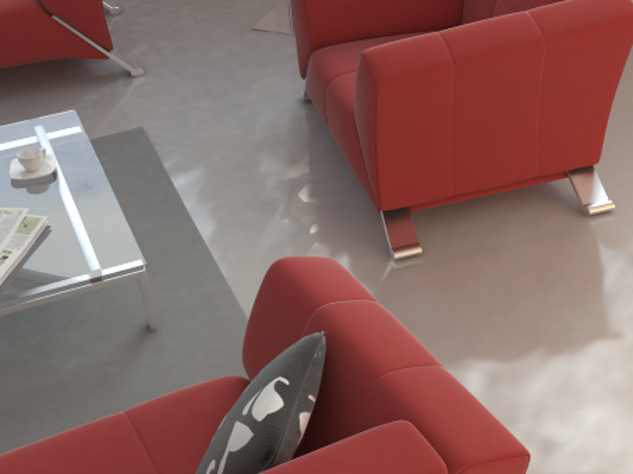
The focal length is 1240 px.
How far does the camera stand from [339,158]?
4.75m

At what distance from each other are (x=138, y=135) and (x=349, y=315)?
95.8 inches

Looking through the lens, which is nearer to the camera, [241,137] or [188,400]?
[188,400]

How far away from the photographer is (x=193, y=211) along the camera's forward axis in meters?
4.52

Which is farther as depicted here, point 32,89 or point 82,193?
point 32,89

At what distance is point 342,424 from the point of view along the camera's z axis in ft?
8.68

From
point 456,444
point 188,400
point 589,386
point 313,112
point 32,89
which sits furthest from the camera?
point 32,89

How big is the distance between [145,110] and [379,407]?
2929mm

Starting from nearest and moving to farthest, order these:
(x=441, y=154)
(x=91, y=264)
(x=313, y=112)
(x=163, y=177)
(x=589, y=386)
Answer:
(x=589, y=386) → (x=91, y=264) → (x=441, y=154) → (x=163, y=177) → (x=313, y=112)

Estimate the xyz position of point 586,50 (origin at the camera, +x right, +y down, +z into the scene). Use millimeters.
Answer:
(875, -604, 3981)

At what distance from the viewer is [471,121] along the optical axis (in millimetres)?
4052

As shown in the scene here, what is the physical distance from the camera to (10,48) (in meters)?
5.23

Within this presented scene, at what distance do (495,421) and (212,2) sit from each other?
159 inches

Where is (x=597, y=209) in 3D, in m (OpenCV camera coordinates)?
(0.98, -0.10, 4.25)

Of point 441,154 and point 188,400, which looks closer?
point 188,400

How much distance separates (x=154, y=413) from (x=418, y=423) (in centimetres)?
84

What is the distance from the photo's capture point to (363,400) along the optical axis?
2586mm

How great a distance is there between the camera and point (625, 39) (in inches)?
157

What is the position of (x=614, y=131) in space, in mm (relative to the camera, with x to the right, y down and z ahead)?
(1154, -410, 4739)

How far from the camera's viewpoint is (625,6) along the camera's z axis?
399cm

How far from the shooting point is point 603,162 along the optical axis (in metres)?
4.56

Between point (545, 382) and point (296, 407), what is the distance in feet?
4.09

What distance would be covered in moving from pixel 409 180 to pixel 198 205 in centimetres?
85
